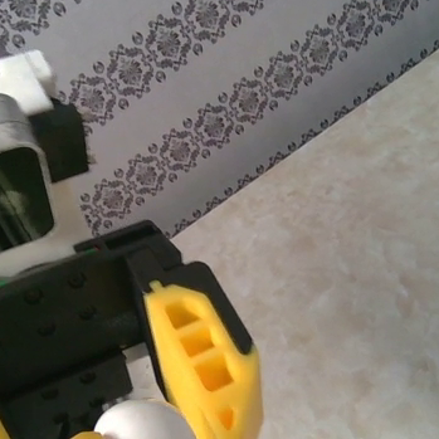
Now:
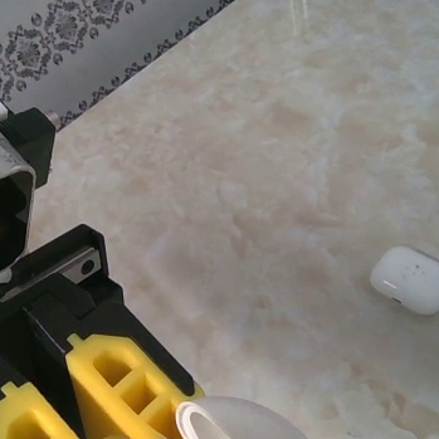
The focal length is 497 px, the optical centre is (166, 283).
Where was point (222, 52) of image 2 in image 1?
[399, 115]
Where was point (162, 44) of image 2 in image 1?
[340, 110]
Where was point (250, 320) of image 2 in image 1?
[411, 380]
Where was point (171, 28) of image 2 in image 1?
[349, 95]
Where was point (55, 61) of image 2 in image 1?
[237, 131]
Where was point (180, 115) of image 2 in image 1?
[352, 176]
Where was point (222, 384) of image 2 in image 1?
out of view
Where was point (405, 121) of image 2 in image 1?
out of view
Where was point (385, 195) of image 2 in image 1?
out of view
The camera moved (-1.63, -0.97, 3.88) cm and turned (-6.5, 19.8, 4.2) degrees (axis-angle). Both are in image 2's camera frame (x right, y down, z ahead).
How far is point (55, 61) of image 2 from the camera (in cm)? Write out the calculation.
Same point in image 1: (237, 131)
Lens distortion: small
With the camera's turn undone = (237, 131) rotated by (6.5, -19.8, -4.2) degrees = (48, 65)
Disparity in x = 48 − 55 = -7 px, too small to triangulate
Estimated depth ≈ 64.8 cm
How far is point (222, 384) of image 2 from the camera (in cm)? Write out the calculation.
Same point in image 1: out of view, so can't triangulate
Estimated depth ≈ 40.9 cm
